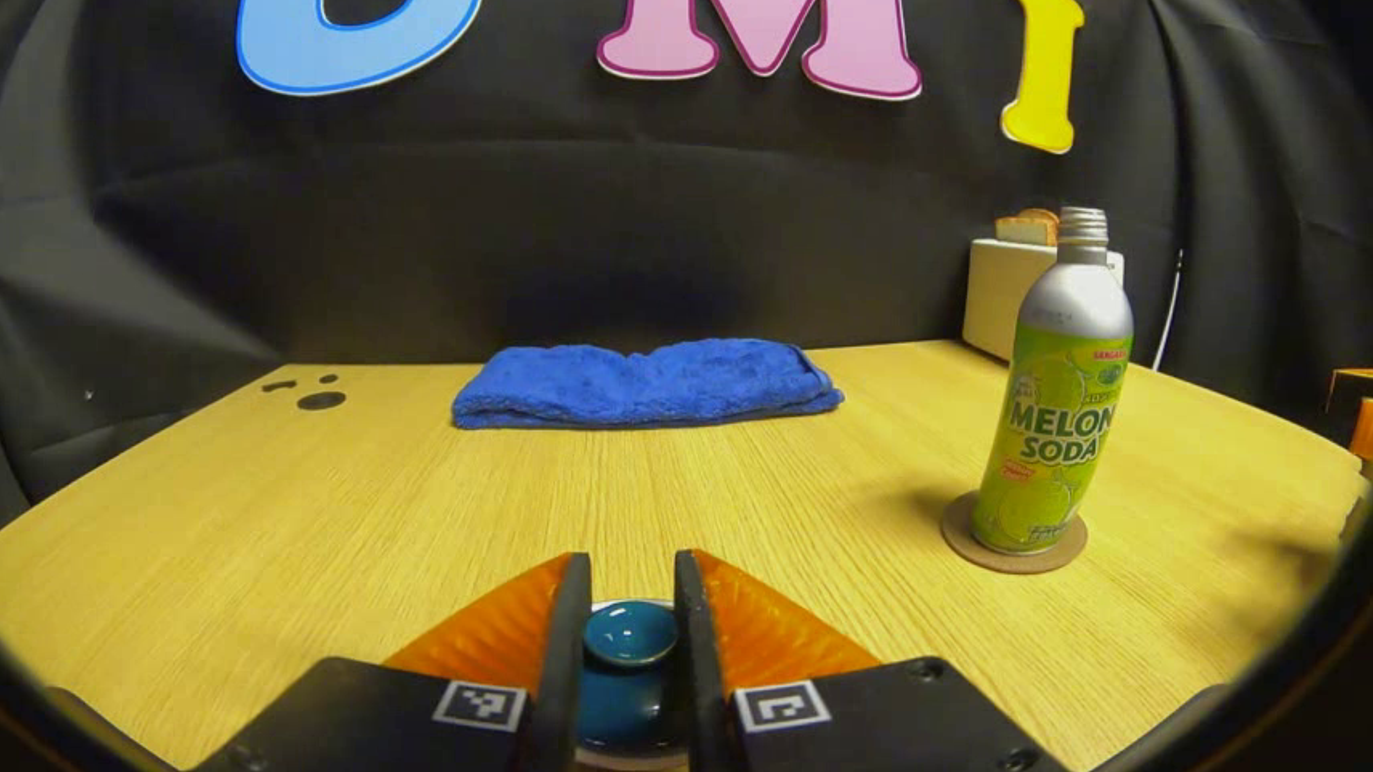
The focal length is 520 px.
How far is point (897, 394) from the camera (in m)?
0.469
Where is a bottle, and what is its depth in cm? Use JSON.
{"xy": [1073, 334], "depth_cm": 16.8}
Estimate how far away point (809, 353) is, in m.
0.623
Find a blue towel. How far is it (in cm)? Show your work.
Pixel: (732, 379)
Endpoints: (461, 392), (827, 377)
Apparent size = √((827 - 461)² + (392 - 377)²) = 366 px
Actual size ≈ 32.6 cm
Depth = focal length × actual size / apparent size = 520 × 32.6 / 366 = 46.3 cm
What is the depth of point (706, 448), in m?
0.376
